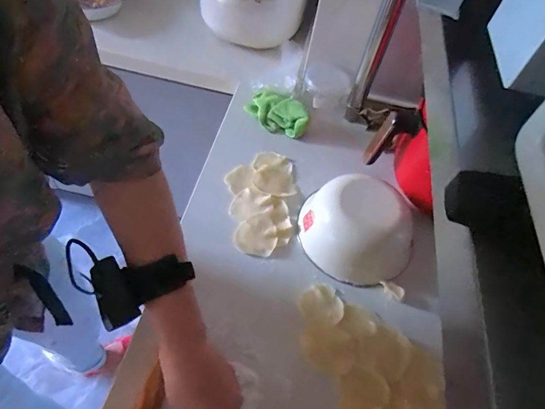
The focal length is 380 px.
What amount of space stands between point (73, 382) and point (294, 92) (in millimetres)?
1076

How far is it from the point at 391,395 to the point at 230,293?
256mm

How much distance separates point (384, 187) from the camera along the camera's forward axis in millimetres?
607

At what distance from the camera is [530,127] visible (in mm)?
161

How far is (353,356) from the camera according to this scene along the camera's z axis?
1.695 ft

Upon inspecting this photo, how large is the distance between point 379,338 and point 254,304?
18.5 centimetres

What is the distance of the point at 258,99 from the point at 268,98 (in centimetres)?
2.3

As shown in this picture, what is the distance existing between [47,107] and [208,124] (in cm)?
68.1

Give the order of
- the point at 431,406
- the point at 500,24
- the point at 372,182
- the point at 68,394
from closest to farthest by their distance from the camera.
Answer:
the point at 500,24, the point at 431,406, the point at 372,182, the point at 68,394

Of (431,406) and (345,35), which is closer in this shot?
(431,406)

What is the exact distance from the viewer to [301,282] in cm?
57.7

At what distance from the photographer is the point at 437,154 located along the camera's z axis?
0.606m

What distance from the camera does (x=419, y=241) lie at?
0.569m

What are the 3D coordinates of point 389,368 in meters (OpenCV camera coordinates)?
(0.158, 0.221, 0.506)

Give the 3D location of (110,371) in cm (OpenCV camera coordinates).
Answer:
(-49.6, 51.2, 115.1)

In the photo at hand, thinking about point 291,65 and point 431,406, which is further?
point 291,65

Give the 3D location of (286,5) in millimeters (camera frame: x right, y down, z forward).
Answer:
(35, -488, 920)

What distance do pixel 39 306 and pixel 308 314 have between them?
1.230 ft

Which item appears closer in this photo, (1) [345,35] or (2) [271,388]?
(2) [271,388]

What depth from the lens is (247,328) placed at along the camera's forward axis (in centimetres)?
52.9

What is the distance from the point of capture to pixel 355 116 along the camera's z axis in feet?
2.590

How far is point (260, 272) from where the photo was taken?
22.94 inches

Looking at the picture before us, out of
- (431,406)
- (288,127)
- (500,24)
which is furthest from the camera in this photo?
(288,127)
